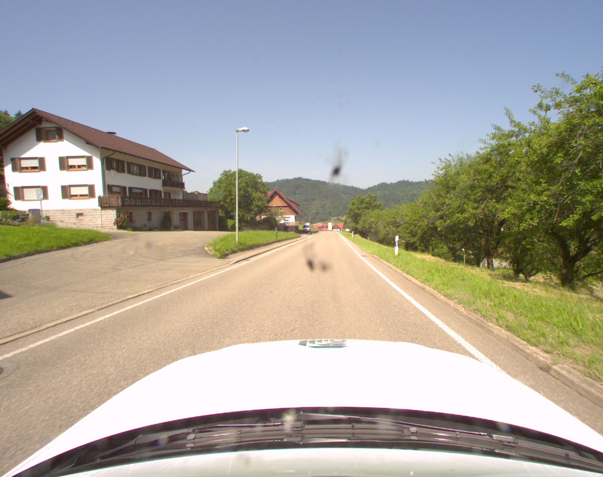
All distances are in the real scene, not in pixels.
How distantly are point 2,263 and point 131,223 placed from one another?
19.3 metres

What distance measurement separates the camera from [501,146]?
949cm

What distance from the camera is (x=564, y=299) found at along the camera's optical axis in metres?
4.86

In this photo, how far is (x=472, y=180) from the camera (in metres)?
11.2

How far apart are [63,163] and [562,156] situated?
122 ft

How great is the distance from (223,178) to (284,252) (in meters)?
38.5

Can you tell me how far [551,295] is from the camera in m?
5.14

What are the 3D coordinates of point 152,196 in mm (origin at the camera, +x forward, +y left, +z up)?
(37672, 18468, 5172)

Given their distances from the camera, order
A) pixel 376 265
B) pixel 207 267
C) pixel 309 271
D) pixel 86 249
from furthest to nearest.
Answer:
pixel 86 249, pixel 207 267, pixel 376 265, pixel 309 271

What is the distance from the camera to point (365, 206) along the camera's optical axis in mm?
55215

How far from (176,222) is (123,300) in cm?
3569

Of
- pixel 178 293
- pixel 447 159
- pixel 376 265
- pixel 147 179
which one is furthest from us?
pixel 147 179

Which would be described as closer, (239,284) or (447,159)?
(239,284)

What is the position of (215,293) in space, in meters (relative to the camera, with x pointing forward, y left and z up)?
(7.42, 2.08, -1.33)

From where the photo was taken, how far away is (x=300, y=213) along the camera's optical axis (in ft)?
251

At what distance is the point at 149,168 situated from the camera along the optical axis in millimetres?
36475

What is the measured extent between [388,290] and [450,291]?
4.77 feet

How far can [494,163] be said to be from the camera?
31.0ft

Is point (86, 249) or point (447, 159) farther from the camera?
point (86, 249)

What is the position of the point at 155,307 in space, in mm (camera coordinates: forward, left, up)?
(6393, 3038, -1409)

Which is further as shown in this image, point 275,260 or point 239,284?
point 275,260

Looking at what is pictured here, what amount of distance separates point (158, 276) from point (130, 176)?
2809cm

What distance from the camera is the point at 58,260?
12.8 metres
